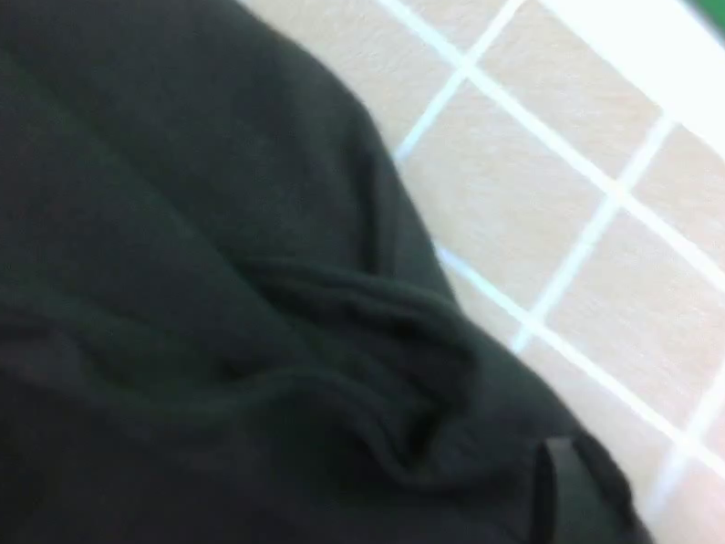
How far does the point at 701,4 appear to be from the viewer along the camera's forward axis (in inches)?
8.57

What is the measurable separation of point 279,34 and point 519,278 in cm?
7.9

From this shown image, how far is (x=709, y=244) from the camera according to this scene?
21.1cm

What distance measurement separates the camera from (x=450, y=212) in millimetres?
195

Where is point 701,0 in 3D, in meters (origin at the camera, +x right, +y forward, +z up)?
(0.089, 0.217, 0.071)

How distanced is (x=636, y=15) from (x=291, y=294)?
119mm

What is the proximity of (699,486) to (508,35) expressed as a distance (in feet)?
0.395

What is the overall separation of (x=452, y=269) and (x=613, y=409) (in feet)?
0.170

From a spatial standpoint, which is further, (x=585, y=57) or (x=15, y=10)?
(x=585, y=57)

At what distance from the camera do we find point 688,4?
21.9 centimetres

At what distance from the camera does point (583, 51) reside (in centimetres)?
21.0

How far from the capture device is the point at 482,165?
199 mm

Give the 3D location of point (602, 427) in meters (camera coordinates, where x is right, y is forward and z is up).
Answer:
(0.057, 0.195, -0.037)

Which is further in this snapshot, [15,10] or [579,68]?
[579,68]

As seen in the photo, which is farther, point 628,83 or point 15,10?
point 628,83

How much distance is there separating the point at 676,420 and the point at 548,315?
42mm

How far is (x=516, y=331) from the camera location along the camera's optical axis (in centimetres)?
19.4

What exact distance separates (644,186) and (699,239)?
0.066 ft

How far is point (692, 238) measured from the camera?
21.0 centimetres

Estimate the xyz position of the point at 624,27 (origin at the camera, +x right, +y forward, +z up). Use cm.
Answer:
(6.8, 21.4, 6.3)

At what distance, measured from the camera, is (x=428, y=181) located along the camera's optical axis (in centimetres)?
19.5
